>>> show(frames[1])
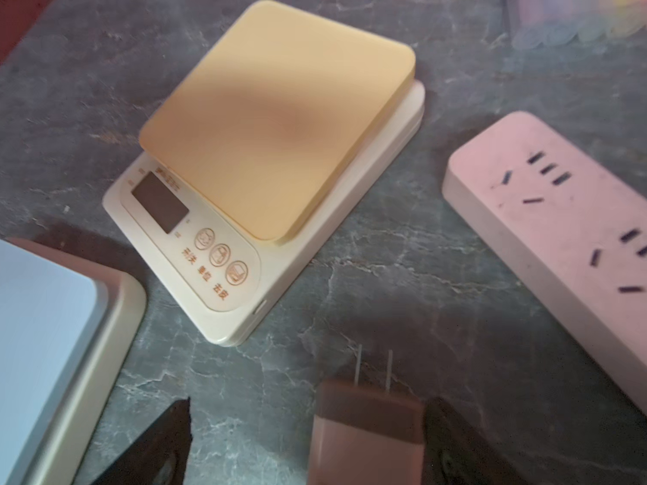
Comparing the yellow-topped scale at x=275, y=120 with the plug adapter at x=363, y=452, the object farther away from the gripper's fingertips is the yellow-topped scale.
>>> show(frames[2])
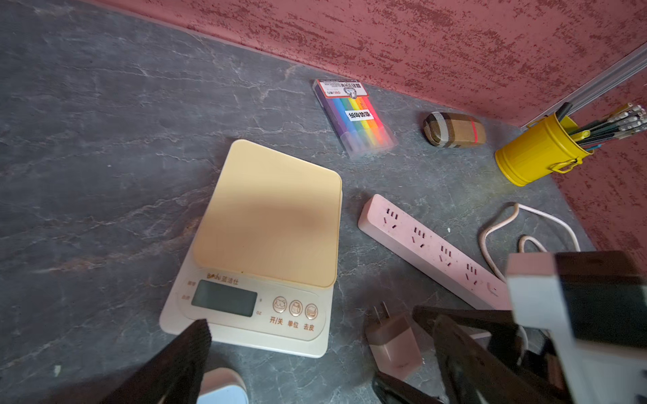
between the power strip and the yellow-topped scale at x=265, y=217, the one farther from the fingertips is the power strip.
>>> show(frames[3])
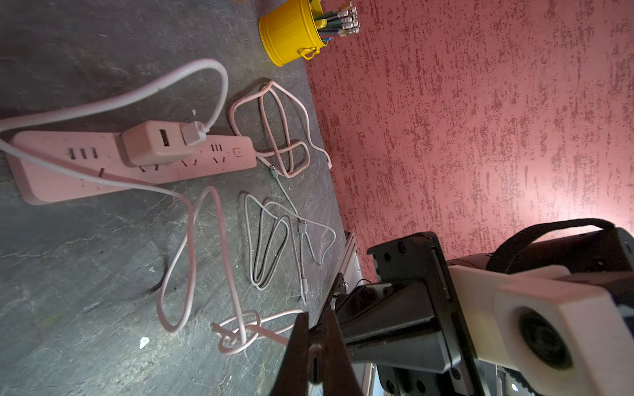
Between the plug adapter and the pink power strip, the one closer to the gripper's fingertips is the plug adapter.
